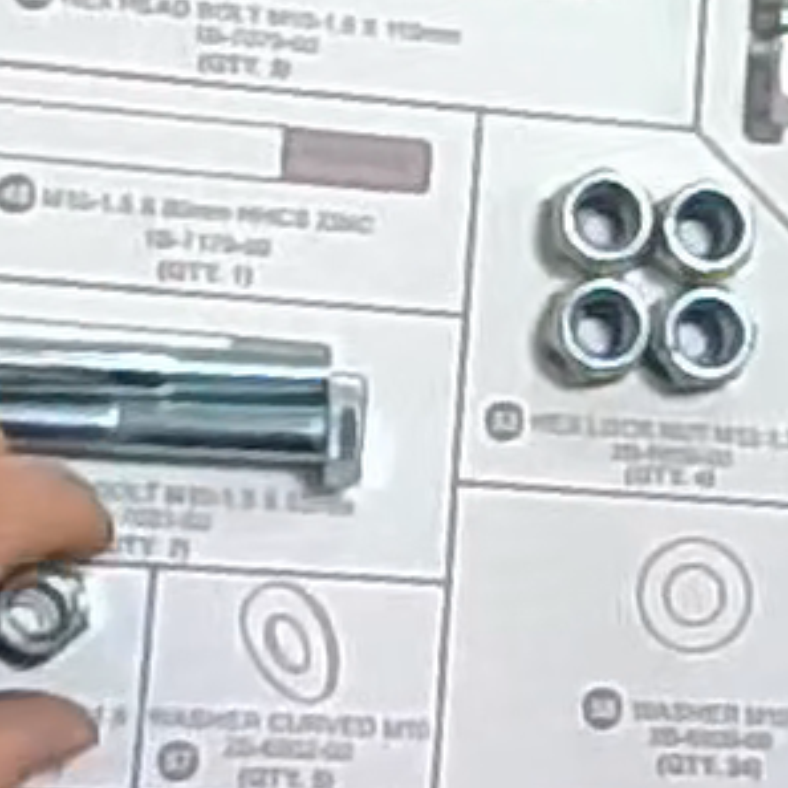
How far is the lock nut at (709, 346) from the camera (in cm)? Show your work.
Endpoints: (650, 340), (755, 340)
Physical size ≈ 1.9 cm
Apparent size = 755 − 650 = 105 px
Focal length ≈ 1980 px
Distance from the camera = focal length × physical size / apparent size = 1980 × 1.9 / 105 = 35.8 cm
